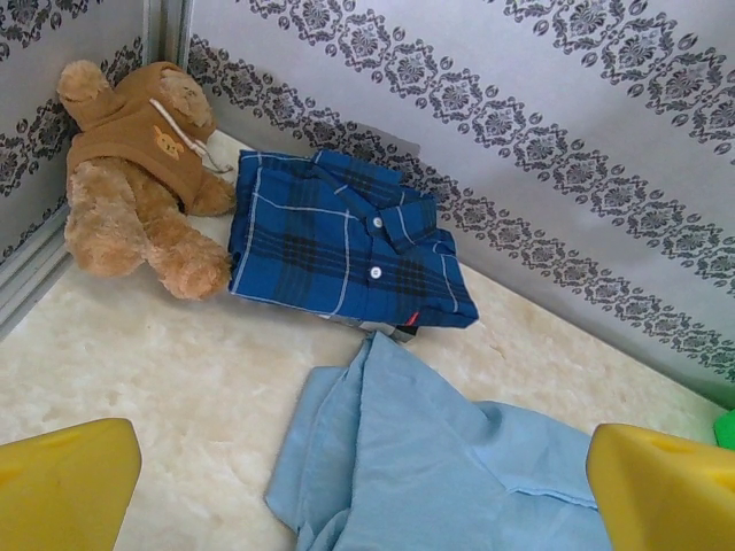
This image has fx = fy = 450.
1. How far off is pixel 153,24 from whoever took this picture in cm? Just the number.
51.5
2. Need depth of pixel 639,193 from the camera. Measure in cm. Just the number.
54.3
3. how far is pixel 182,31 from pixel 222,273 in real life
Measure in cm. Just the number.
32.0
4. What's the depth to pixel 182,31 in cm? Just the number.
53.8
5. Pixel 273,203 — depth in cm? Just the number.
49.9
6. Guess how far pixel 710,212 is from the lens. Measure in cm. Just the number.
53.7
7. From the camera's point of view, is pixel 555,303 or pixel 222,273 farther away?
pixel 555,303
